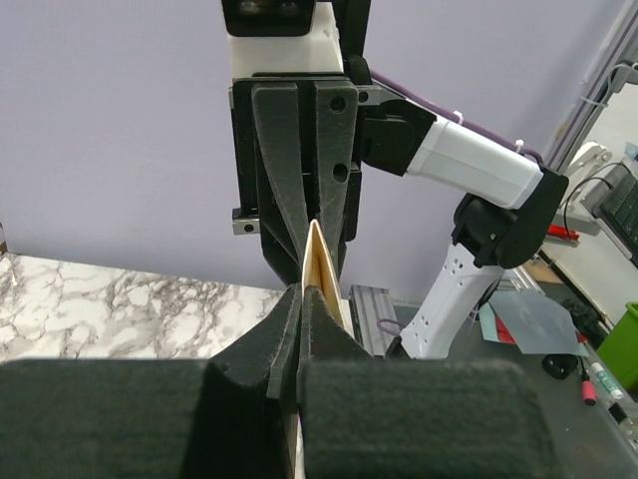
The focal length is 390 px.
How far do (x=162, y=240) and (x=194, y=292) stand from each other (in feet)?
0.433

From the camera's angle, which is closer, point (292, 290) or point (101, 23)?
point (292, 290)

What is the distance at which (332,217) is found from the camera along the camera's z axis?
0.643 feet

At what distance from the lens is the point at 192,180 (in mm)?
749

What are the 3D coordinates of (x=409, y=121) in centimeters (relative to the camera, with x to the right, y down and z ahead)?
(6.9, -9.8, 31.0)

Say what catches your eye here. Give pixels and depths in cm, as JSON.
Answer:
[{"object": "letter", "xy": [317, 261], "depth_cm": 15.7}]

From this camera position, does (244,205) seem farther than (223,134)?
No

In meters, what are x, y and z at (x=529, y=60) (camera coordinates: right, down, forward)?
(0.351, -0.311, 0.654)

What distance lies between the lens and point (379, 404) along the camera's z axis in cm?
3.2

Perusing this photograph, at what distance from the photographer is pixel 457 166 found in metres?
0.368

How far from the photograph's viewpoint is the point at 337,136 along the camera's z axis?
0.638 feet

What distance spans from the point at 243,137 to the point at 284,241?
59 mm

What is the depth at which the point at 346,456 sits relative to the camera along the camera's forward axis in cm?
2.9

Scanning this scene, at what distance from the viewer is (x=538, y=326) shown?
0.900m

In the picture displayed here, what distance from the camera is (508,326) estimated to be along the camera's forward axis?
906mm

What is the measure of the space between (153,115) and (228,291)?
37.4cm

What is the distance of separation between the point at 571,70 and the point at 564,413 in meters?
0.641

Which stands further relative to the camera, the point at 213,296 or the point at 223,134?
the point at 213,296
